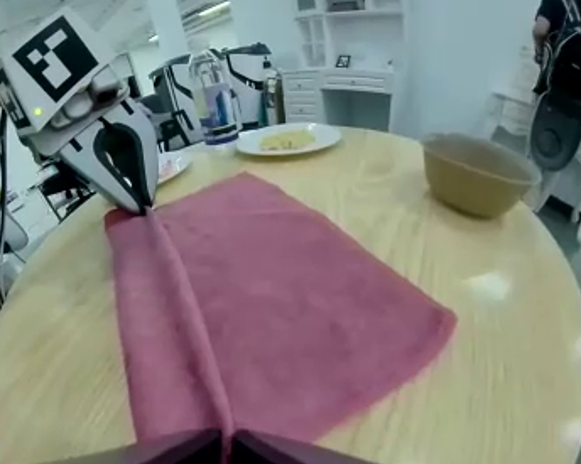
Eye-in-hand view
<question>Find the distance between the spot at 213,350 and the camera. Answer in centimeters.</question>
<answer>12.9 cm</answer>
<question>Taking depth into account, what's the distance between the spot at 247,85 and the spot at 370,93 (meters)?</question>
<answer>1.220 m</answer>
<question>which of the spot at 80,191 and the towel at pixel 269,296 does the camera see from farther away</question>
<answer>the spot at 80,191</answer>
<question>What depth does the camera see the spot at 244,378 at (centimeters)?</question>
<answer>11.5 cm</answer>
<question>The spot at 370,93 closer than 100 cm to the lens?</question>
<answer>no</answer>
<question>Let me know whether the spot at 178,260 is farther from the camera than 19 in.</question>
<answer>no</answer>
